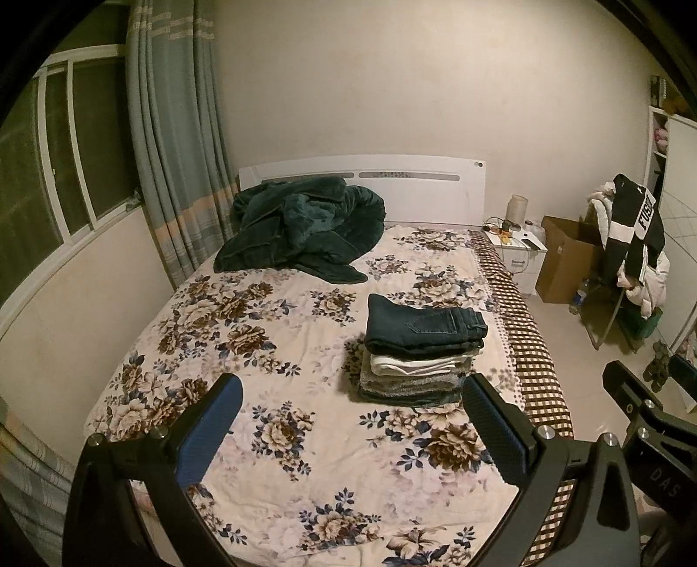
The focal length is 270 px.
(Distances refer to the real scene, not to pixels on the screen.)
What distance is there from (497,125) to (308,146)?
4.515 feet

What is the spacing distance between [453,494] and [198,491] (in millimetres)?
705

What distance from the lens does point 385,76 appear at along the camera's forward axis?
1326 millimetres

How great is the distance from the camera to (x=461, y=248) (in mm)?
1523

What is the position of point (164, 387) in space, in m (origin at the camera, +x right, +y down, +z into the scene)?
(-0.712, 0.345, 0.778)

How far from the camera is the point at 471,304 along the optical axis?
1098 millimetres

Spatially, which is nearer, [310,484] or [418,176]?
[310,484]

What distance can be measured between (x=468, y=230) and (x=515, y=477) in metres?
1.93

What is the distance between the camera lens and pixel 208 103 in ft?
4.48

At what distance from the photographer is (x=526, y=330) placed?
925 millimetres

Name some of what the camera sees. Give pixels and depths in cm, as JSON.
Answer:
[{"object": "floral bed", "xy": [269, 349], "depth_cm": 94.4}, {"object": "crumpled dark green blanket", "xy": [300, 228], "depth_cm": 130.0}, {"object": "white headboard", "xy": [435, 187], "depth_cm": 170.7}]

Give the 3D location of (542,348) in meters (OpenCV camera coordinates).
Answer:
(0.737, 0.204, 0.837)

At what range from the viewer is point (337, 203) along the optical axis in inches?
60.30

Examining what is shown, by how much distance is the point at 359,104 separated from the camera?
57.87 inches

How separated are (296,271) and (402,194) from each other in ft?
3.16

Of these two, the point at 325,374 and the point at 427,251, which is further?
the point at 427,251

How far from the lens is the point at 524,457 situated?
6.6 centimetres

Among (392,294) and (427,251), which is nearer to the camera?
(392,294)
